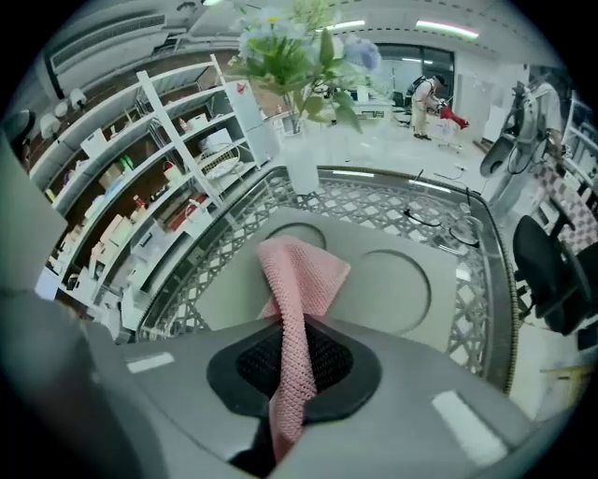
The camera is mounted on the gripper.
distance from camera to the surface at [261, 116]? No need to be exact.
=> ~197 centimeters.
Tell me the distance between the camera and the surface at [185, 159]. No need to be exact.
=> ~125 centimeters.
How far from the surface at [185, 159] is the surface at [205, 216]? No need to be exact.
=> ~74 centimeters.
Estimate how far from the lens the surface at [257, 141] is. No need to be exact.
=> ~208 centimeters.
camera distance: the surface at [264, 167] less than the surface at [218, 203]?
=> No.
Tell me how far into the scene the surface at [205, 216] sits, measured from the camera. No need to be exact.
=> ~148 centimeters.
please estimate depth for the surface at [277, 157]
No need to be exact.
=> ~245 centimeters.
